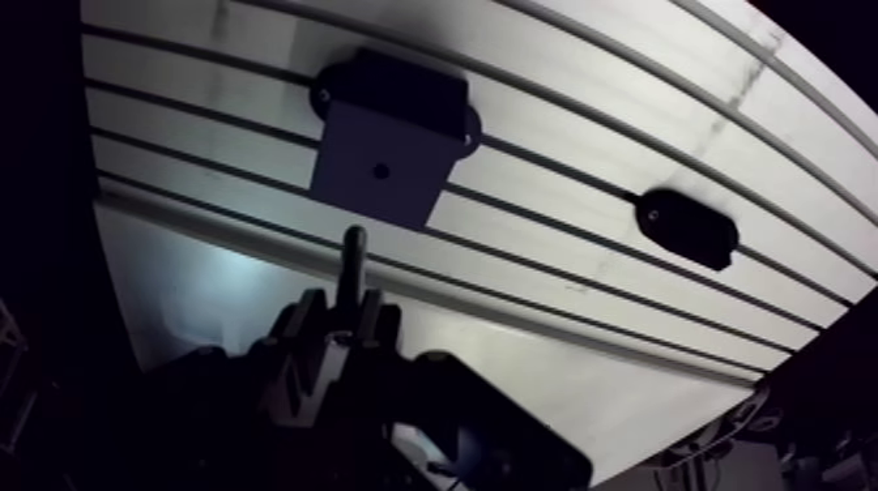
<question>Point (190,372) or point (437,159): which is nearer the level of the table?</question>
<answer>Point (437,159).</answer>
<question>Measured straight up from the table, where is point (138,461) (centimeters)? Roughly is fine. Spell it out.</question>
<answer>Twenty-seven centimetres.</answer>
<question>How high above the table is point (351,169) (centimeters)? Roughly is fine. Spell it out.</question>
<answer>Seven centimetres.</answer>
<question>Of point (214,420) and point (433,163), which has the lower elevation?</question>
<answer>Point (433,163).</answer>
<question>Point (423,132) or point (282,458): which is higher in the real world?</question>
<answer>Point (282,458).</answer>
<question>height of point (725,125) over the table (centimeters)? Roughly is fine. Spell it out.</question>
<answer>Zero centimetres.</answer>
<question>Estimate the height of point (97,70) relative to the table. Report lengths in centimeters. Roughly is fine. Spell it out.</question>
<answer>Zero centimetres.</answer>
